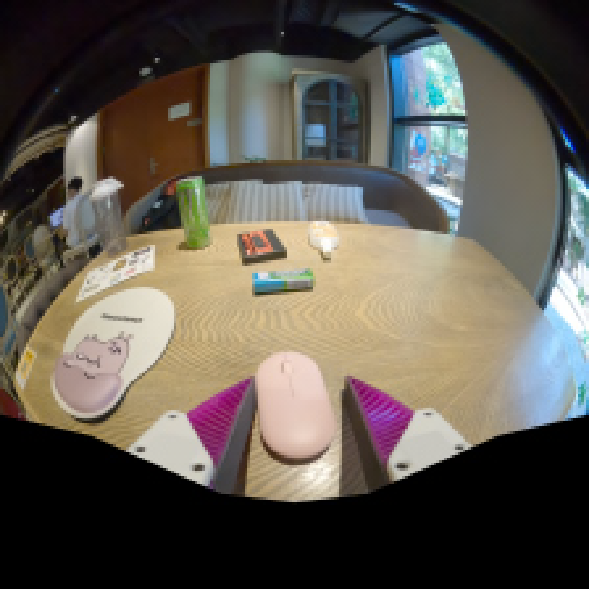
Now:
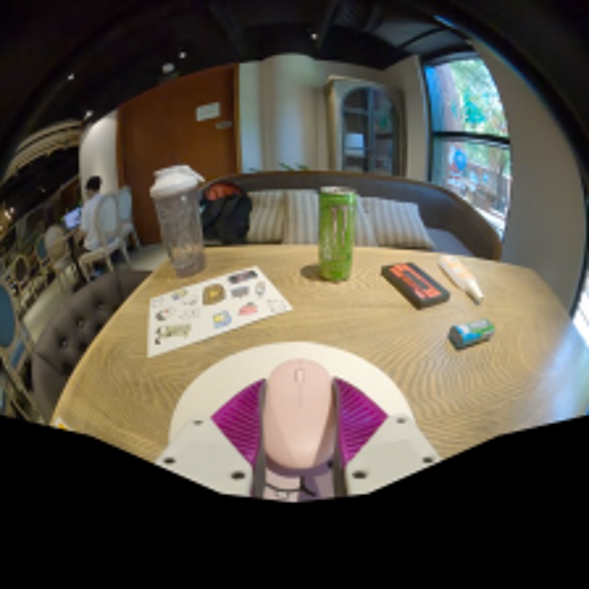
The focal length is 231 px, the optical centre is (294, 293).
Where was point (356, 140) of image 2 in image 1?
[317, 131]
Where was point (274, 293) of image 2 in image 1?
[151, 260]
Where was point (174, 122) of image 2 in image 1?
[149, 122]
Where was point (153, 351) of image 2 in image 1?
[78, 299]
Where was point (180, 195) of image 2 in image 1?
[105, 199]
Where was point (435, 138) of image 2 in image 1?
[396, 124]
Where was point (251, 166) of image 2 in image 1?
[215, 161]
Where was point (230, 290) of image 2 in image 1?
[129, 261]
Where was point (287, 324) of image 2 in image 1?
[144, 278]
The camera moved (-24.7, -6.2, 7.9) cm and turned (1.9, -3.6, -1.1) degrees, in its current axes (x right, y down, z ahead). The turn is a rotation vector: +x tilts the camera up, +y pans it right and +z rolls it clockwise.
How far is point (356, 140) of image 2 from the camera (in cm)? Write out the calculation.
Match in image 1: (317, 131)
Lens distortion: too large to triangulate
Depth ≈ 195.6 cm
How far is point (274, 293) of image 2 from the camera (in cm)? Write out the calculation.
Match in image 1: (151, 260)
Lens distortion: too large to triangulate
Depth ≈ 36.0 cm
